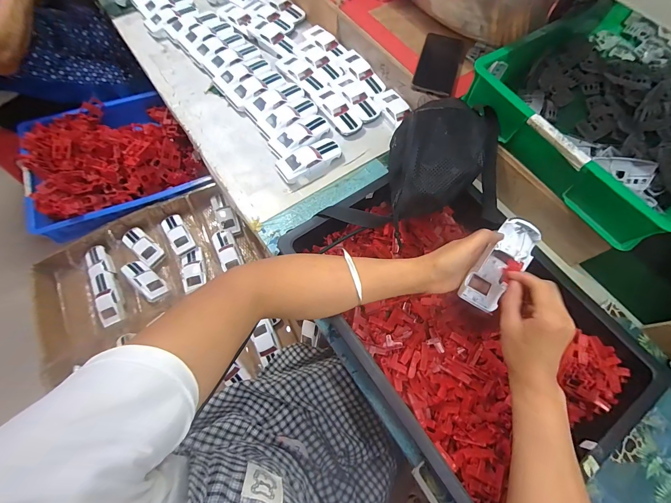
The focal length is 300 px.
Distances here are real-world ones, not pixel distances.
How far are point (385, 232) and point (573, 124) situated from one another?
1.271ft

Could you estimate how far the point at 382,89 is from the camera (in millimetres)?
678

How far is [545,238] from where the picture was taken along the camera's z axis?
1.810 ft

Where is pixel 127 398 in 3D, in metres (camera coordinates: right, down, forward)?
(-0.127, 0.090, 0.186)

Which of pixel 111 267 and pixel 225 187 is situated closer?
pixel 225 187

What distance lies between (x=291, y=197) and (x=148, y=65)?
49.6 cm

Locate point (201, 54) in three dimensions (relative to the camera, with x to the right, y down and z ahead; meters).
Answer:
(-0.304, -0.447, 0.690)

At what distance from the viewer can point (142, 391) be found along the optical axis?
0.193m

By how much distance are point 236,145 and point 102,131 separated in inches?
15.45

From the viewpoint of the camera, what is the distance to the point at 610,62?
22.64 inches

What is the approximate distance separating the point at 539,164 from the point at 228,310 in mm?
504

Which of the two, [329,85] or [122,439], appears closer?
[122,439]

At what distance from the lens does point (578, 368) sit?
412 mm

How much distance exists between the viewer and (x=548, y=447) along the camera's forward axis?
1.025ft

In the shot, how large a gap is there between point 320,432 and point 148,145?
783 millimetres

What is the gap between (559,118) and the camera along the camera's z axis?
0.540 meters

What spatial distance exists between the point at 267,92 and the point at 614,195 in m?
0.631

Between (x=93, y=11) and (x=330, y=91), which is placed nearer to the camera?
(x=330, y=91)

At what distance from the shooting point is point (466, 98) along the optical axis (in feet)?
1.759

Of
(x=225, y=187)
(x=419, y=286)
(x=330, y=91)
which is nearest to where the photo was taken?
(x=419, y=286)

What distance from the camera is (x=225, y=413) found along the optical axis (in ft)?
1.603

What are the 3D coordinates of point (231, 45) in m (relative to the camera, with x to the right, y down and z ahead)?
(-0.242, -0.483, 0.710)

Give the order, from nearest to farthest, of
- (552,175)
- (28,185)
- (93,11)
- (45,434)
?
(45,434) < (552,175) < (28,185) < (93,11)
